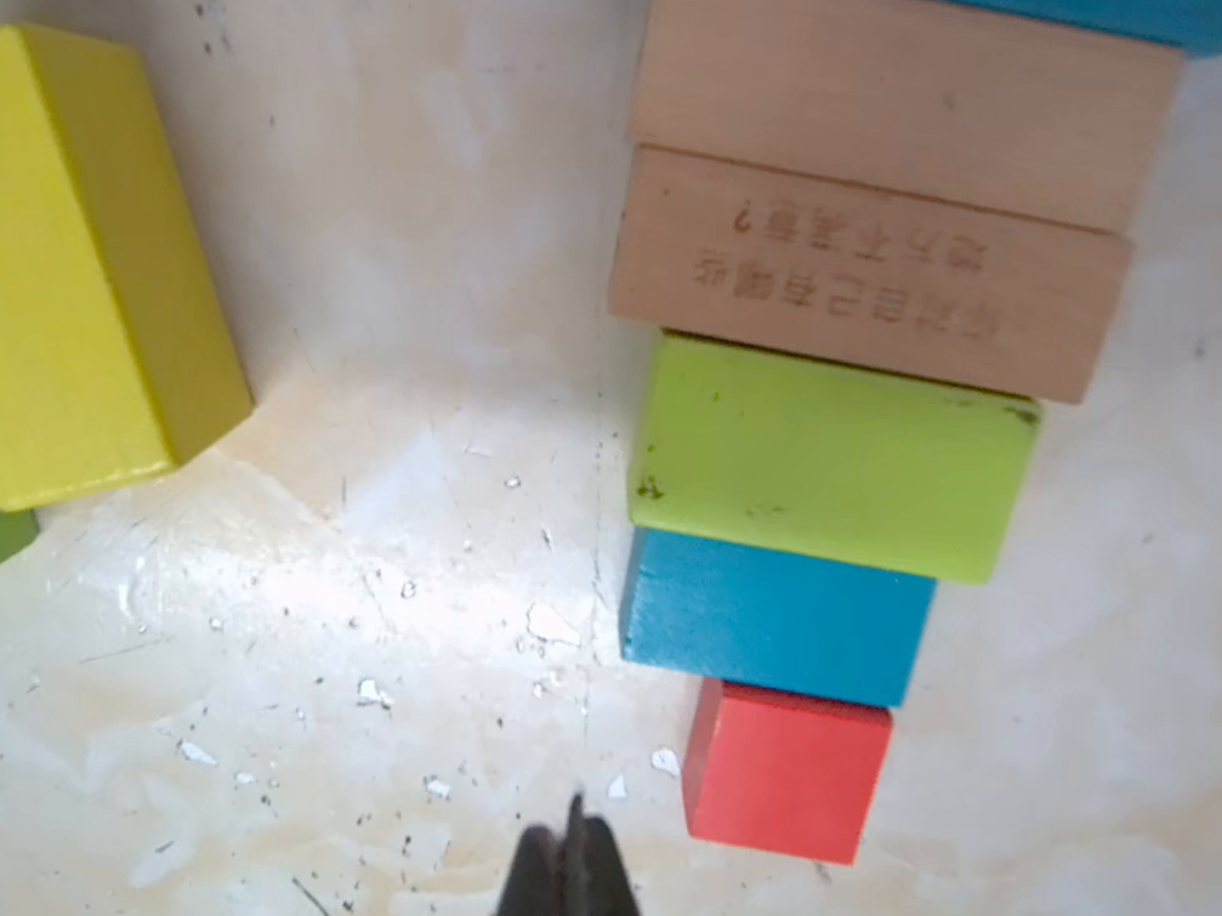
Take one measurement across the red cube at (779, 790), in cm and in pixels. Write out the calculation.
Actual size ≈ 2.9 cm
Opposite edges: (769, 852), (797, 695)
Size in pixels = √((797 − 769)² + (852 − 695)²) = 159 px
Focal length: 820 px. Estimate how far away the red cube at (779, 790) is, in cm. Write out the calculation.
Distance = focal length × actual size ÷ size in pixels = 820 × 2.9 ÷ 159 = 15.0 cm
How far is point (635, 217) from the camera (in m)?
0.123
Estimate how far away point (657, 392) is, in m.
0.128
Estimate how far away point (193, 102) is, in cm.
13.6
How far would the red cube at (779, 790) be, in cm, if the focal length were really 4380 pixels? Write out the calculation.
Distance = focal length × actual size ÷ size in pixels = 4380 × 2.9 ÷ 159 = 79.9 cm
